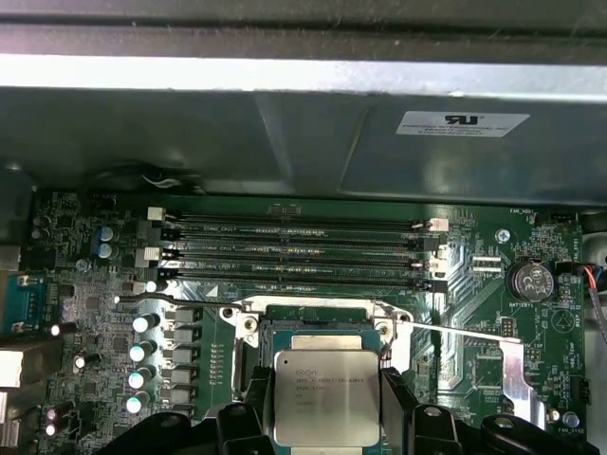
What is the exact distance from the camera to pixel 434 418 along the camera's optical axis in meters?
0.103

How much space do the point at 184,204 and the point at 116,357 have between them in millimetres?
91

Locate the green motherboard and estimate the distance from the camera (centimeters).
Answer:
(474, 285), 20.0 centimeters

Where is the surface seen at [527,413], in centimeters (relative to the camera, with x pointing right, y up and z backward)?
(8.8, -7.1, -14.5)

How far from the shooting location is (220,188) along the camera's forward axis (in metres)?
0.206

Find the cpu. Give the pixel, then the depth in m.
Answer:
(324, 392), 0.145 m

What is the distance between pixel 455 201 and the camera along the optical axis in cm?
20.2

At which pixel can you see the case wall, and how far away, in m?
(285, 142), 0.122 m

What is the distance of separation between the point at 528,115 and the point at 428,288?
116 millimetres

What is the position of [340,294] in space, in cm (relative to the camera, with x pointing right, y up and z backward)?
(1.9, -3.3, -20.0)

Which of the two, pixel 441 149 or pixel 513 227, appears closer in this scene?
pixel 441 149

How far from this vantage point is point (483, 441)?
9.9 cm

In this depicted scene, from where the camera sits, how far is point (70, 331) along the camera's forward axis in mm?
199

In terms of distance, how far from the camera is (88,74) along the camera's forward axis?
0.058 meters

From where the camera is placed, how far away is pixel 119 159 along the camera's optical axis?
0.158 m

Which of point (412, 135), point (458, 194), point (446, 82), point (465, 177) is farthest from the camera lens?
point (458, 194)

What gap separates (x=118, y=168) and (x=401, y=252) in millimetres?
144

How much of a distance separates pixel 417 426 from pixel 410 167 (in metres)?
0.090

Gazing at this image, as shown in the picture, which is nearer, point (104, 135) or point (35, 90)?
point (35, 90)

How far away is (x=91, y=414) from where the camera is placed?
197 mm
